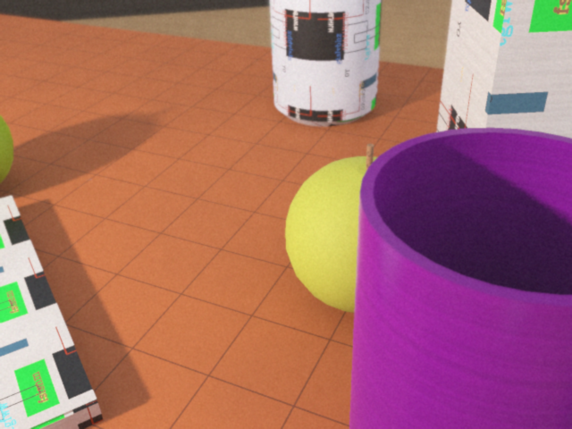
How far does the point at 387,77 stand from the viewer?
0.46 m

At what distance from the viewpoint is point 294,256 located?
0.23m

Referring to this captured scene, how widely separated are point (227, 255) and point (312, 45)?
149mm

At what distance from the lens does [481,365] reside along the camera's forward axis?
0.12m

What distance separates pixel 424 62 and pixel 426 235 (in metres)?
2.33

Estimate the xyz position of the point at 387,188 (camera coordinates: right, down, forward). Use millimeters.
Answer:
(26, -7, 156)

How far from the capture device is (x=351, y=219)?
21.3 cm

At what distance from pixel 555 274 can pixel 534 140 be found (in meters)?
0.04

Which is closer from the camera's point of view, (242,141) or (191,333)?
(191,333)

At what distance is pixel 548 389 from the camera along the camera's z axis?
4.63 inches

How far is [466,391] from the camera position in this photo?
124 mm

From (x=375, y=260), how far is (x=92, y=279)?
0.18 m

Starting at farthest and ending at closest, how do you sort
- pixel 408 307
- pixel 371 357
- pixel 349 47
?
pixel 349 47
pixel 371 357
pixel 408 307

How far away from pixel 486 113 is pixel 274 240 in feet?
0.37

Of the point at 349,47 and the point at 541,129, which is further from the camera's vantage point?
the point at 349,47

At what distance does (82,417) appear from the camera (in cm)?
20.2

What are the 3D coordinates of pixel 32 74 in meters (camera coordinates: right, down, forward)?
(-0.206, -0.114, 0.491)

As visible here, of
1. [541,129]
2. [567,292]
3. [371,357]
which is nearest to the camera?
[371,357]

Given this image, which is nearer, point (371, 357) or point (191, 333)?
point (371, 357)

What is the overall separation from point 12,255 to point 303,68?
0.649 feet

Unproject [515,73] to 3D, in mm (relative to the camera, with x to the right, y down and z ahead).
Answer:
(85, -52, 225)

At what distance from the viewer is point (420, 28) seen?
274.0 cm

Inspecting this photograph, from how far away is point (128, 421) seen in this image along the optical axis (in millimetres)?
207
